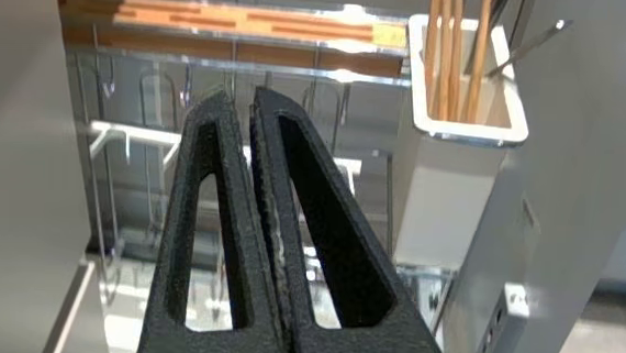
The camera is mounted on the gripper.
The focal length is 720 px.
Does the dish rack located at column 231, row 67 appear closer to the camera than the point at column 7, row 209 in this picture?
No.
